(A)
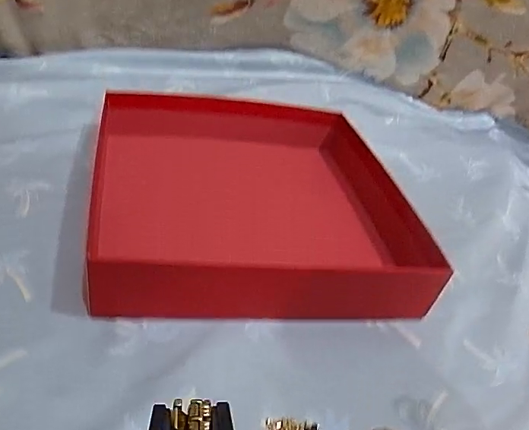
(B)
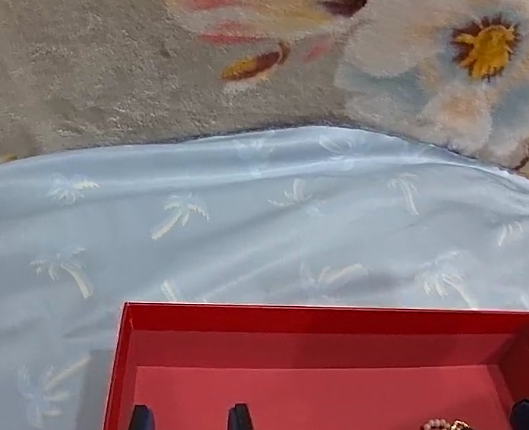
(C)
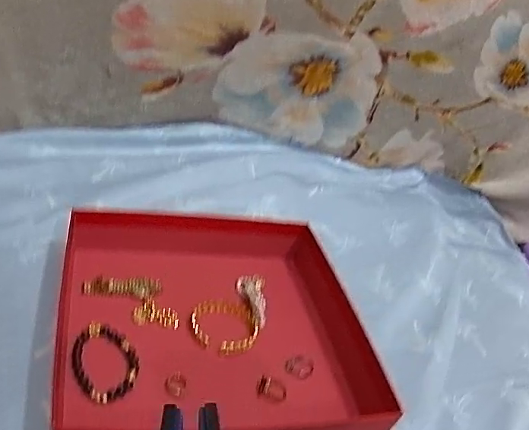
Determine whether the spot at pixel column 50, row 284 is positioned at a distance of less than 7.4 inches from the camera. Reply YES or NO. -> NO.
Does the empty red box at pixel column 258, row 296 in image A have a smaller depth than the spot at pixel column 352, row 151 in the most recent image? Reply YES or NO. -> YES.
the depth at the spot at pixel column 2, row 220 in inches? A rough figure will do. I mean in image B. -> 12 inches.
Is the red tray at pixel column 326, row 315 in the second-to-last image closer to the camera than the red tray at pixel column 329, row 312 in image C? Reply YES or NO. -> YES.
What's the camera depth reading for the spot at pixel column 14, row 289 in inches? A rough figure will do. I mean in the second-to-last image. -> 11 inches.
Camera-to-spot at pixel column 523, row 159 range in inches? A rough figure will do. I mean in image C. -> 28 inches.
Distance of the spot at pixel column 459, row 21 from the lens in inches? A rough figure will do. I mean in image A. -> 22 inches.
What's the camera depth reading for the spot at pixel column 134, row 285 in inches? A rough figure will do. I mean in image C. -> 16 inches.
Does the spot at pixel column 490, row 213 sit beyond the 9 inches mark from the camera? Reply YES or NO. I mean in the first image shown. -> YES.
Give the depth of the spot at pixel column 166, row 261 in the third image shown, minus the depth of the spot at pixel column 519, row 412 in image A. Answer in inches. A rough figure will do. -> 7 inches.
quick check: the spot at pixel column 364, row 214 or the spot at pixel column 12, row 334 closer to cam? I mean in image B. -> The spot at pixel column 12, row 334.
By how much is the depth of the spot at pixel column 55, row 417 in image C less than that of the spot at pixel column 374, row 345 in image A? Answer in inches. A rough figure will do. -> 3 inches.
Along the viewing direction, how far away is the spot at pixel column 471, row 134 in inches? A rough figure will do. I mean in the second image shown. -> 17 inches.
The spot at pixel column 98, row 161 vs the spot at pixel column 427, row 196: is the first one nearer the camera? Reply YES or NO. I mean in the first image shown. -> YES.
